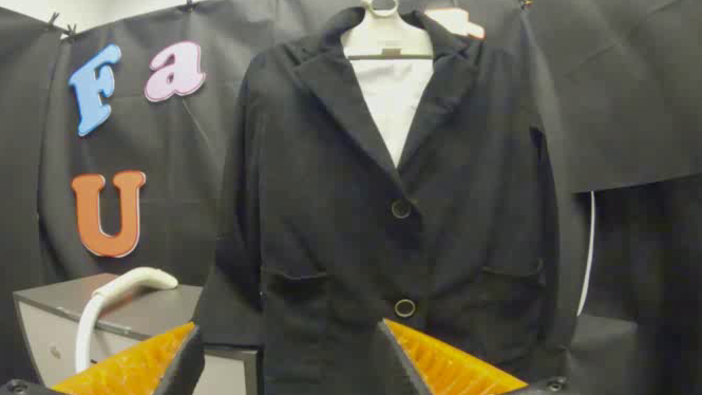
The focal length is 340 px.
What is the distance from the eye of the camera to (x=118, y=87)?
0.84 metres

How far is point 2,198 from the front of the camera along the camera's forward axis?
0.61 m

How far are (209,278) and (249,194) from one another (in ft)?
0.48

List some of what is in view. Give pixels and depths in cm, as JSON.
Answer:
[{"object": "white mannequin torso", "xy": [393, 90], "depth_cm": 41.2}]

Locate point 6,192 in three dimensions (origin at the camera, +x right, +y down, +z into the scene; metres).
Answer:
(-1.038, -0.013, 0.630)

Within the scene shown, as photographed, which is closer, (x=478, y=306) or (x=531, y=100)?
(x=478, y=306)

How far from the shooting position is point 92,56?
2.741 ft

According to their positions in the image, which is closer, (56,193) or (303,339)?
(303,339)

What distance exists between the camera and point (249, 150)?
1.408 feet

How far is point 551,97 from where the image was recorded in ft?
2.90

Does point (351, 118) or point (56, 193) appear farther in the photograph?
point (56, 193)

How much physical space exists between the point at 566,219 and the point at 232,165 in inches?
36.14

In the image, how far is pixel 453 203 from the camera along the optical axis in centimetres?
37.5

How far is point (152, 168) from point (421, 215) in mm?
787

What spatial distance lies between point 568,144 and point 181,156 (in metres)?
1.11

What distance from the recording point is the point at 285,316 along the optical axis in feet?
1.14

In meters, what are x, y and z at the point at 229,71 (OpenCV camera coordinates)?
(-0.327, -0.408, 0.846)

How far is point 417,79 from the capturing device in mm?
413
